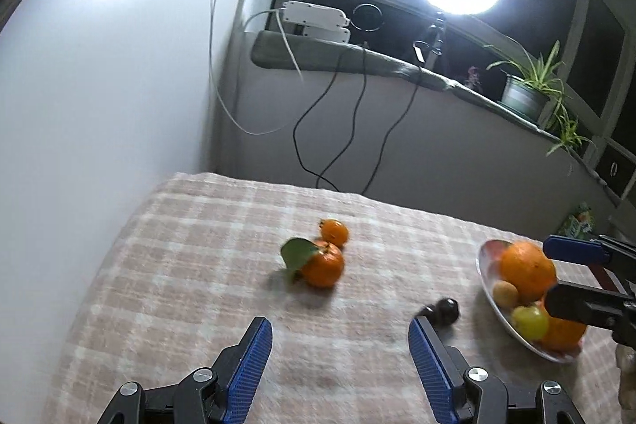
Width across the tangerine at (x=322, y=271), please.
(A) 5.0 cm (B) 2.9 cm
=> B
Ignore everything else; how wide is the green leaf at (x=295, y=251)?
(A) 5.0 cm (B) 0.7 cm (C) 1.3 cm (D) 2.5 cm
=> D
i need the depth for the green grape
(A) 9.5 cm (B) 19.2 cm
=> B
